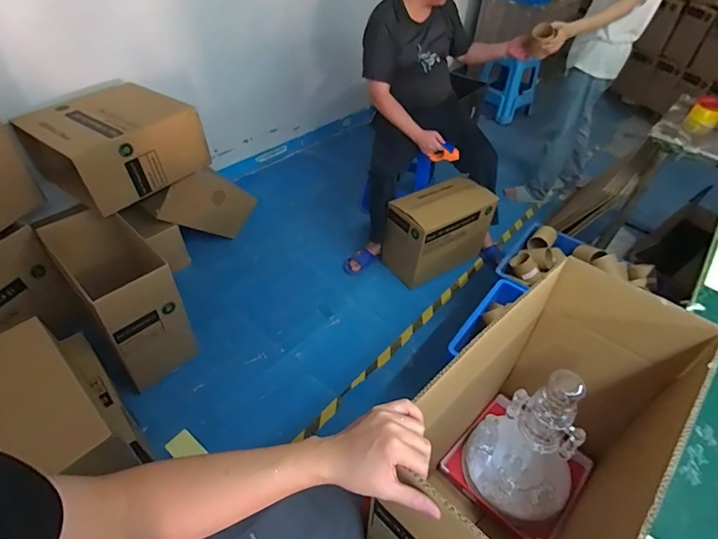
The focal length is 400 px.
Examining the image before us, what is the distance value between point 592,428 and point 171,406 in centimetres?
131.0

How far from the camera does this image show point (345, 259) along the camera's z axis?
80.36 inches

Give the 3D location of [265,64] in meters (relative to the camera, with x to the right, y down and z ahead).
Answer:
(-0.517, -1.130, 2.227)

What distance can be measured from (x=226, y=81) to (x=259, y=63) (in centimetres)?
21.2

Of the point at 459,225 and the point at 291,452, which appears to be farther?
the point at 459,225

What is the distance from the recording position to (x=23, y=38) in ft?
4.77

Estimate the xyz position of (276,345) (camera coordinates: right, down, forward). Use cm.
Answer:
(-33.2, 30.4, 162.1)

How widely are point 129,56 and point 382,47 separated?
1101mm

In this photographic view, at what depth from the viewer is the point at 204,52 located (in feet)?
6.57

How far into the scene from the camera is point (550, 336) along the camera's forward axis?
2.577 ft

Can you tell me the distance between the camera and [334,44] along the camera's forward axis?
7.763ft

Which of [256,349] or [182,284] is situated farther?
[182,284]

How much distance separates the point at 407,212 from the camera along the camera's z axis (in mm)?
1689

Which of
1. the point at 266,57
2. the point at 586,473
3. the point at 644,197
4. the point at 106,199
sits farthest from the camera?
the point at 266,57

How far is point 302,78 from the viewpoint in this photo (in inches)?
94.94

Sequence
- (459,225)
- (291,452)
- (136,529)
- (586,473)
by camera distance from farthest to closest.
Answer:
(459,225)
(586,473)
(291,452)
(136,529)

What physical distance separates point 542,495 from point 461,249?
1253 millimetres

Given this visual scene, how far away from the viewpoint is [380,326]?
170.4 cm

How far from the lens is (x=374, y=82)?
5.730ft

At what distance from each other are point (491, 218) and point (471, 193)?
0.590 feet

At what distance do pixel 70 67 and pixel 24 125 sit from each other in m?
0.29

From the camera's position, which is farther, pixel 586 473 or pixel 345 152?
pixel 345 152

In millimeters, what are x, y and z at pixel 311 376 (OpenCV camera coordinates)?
(-179, 400, 1511)
